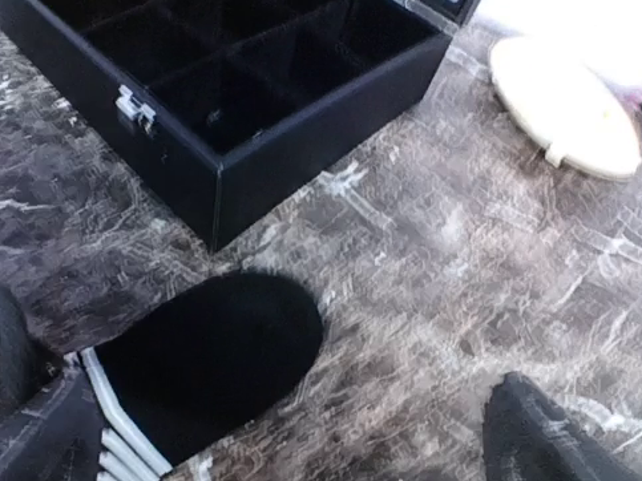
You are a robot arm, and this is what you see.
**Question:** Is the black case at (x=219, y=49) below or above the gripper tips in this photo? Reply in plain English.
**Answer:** The black case at (x=219, y=49) appears above the gripper tips in the photo.

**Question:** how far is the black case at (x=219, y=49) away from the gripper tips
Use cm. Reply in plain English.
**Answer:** The fingertips are 25.2cm from the black case.

